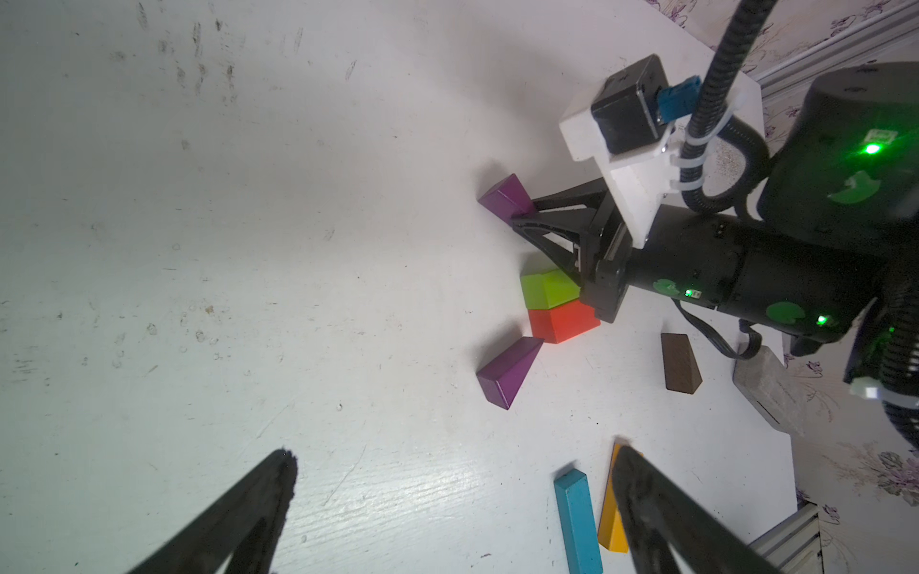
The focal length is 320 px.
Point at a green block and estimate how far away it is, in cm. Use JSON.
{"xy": [550, 290], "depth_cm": 27.8}
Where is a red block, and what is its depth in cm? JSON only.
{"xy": [560, 324], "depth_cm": 28.1}
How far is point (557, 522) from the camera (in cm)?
29.9
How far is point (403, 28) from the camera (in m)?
0.263
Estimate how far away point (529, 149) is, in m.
0.318
